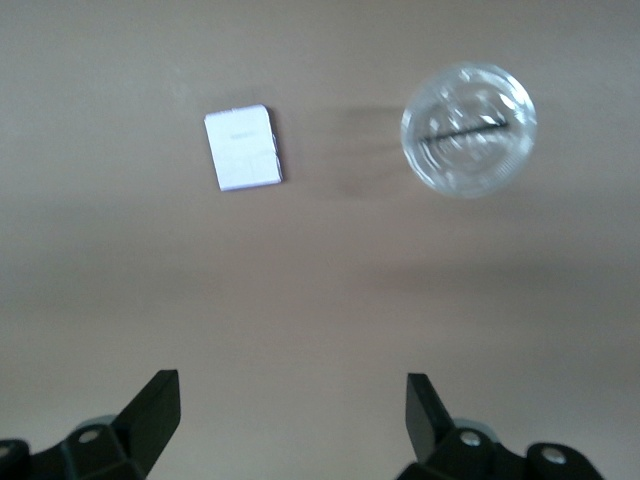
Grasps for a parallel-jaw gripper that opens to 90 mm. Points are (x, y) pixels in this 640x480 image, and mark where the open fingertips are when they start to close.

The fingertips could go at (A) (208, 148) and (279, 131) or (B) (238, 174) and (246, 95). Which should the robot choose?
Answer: A

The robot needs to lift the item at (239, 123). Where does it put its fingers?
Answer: [[208, 155], [283, 143]]

